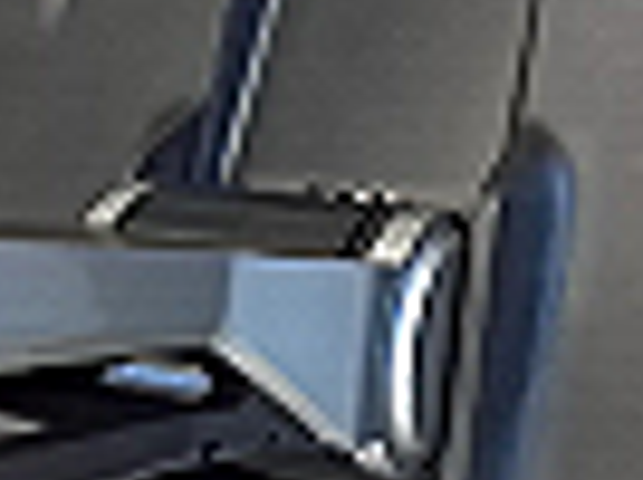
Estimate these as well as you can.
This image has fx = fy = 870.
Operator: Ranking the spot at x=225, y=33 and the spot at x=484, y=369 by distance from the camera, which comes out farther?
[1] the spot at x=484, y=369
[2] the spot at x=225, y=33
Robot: 2
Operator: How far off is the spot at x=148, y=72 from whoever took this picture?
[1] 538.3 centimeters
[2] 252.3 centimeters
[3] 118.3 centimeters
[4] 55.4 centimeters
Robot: 4
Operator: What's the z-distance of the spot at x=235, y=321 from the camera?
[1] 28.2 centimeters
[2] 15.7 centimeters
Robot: 1
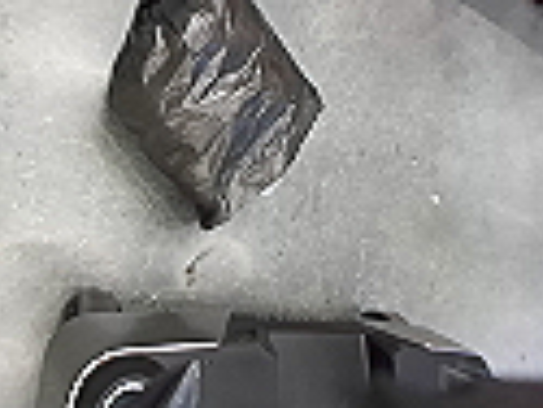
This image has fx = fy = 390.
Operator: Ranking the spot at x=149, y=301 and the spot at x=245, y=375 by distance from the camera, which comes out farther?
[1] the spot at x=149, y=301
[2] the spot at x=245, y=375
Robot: 1
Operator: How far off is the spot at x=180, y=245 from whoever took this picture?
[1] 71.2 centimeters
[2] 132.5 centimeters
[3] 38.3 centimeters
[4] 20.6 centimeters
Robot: 1
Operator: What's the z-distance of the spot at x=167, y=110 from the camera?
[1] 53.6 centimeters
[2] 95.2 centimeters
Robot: 1
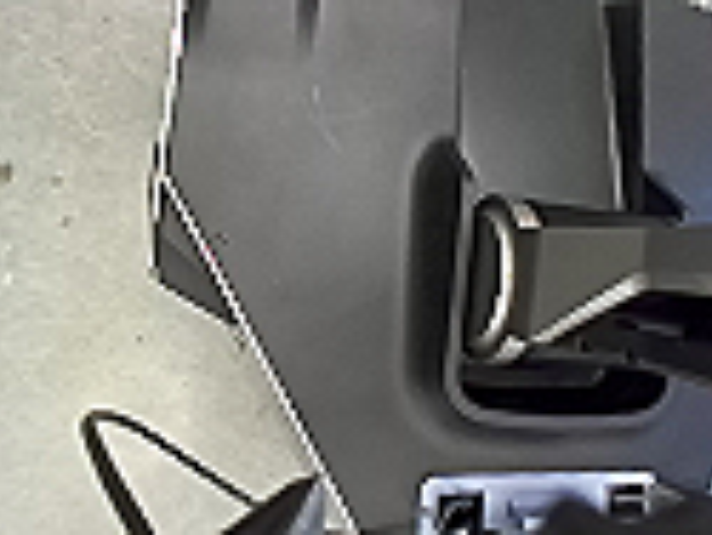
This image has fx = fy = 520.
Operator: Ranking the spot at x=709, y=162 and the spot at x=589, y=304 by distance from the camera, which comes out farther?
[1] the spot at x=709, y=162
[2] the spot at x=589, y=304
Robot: 1
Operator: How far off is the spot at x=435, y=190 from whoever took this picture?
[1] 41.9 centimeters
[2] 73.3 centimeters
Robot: 1
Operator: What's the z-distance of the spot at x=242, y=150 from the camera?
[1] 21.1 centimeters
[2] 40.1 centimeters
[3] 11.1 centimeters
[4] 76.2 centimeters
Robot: 2
